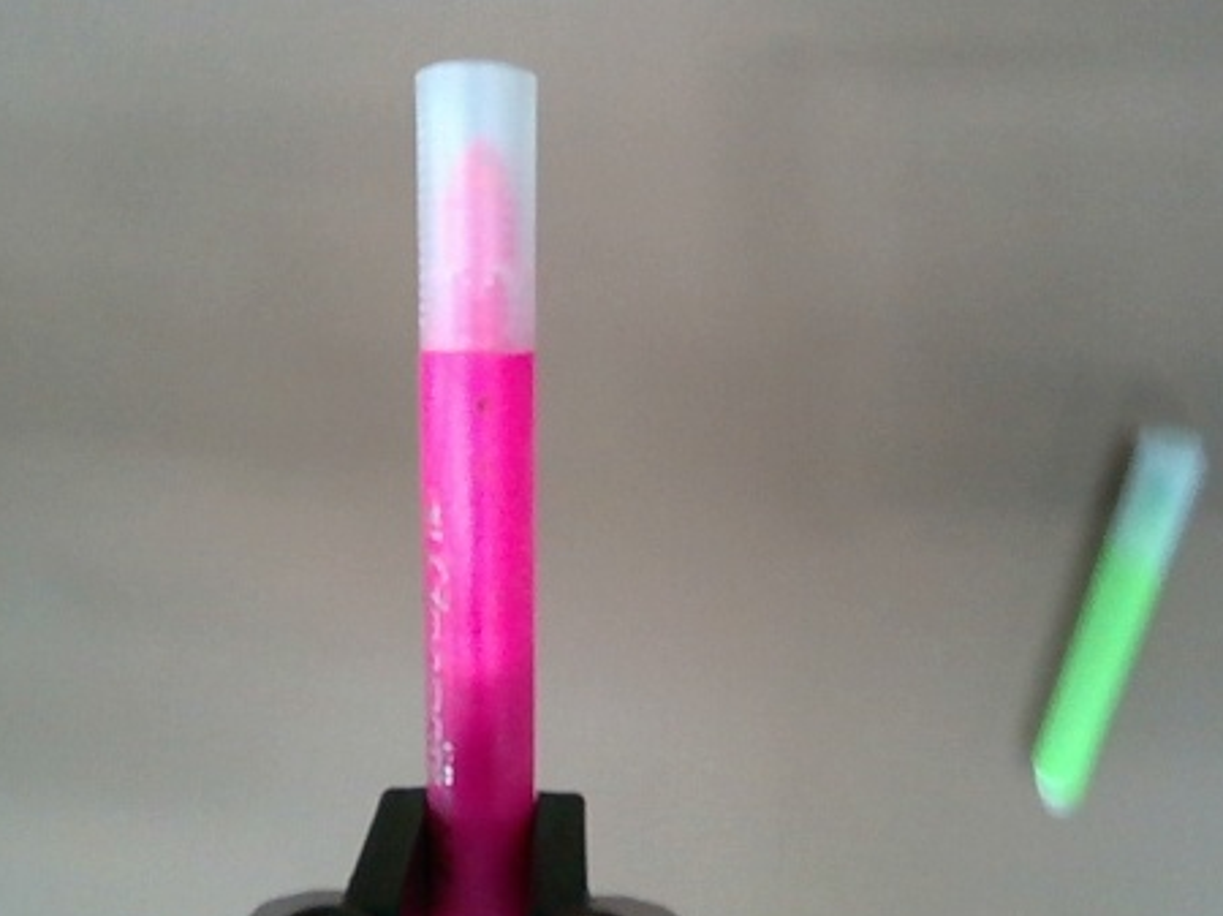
The physical width of the green pen near [1164, 477] comes out to 1.9 cm.
The camera sees the magenta-pink pen near [476, 104] at a depth of 12.0 cm.
A straight line from the magenta-pink pen near [476, 104] to the green pen near [1164, 477] would be 24.0 cm long.
